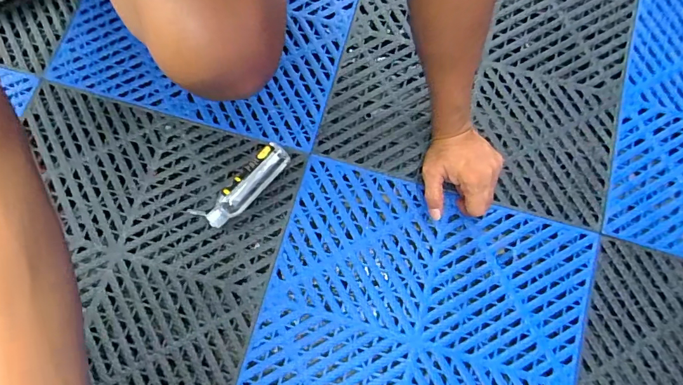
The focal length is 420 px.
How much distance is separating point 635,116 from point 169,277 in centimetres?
66.6

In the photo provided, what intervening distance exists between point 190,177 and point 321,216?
0.607ft

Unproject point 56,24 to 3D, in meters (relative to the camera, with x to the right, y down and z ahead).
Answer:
(-0.420, -0.247, 0.619)

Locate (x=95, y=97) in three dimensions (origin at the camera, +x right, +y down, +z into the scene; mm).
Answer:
(-349, -134, 595)

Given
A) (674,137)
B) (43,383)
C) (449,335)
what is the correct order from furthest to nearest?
(674,137) > (449,335) > (43,383)

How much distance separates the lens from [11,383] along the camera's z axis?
0.639ft

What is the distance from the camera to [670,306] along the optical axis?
52.6 centimetres

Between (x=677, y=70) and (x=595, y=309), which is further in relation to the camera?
(x=677, y=70)

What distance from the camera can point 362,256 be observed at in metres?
0.550

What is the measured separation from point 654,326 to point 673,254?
98 millimetres

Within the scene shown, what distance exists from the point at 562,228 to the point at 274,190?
15.07 inches

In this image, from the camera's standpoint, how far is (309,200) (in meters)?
0.563

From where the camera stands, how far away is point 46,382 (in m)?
0.205

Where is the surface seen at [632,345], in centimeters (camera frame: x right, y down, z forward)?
(35.9, 18.9, 51.8)

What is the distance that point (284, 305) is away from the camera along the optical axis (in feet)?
1.739

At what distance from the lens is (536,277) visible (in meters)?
0.543

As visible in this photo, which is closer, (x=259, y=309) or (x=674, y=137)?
(x=259, y=309)

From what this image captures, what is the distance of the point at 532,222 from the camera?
55.3cm

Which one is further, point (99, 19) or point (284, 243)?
point (99, 19)

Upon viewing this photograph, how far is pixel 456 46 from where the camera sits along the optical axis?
16.40 inches

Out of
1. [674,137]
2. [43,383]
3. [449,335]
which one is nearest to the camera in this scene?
[43,383]

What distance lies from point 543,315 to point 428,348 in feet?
0.498
